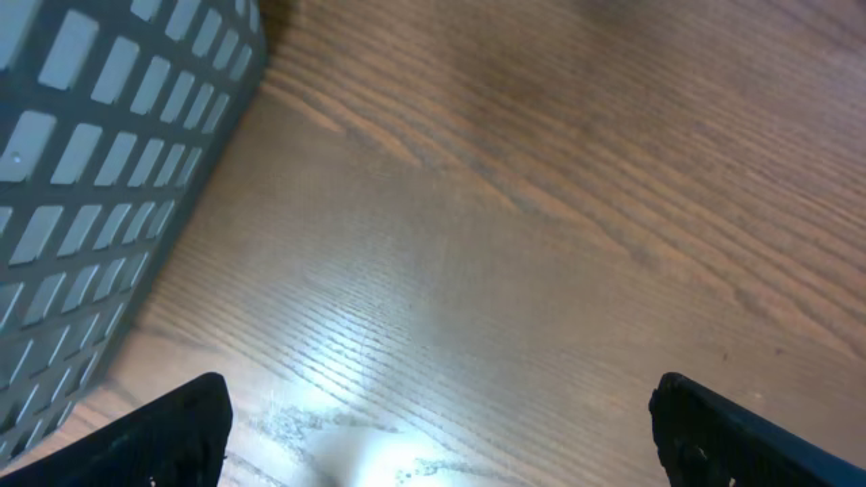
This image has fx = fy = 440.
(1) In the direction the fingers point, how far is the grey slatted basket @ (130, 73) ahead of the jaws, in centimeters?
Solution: Around 11.8 cm.
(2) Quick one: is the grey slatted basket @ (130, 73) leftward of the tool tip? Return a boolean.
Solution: True
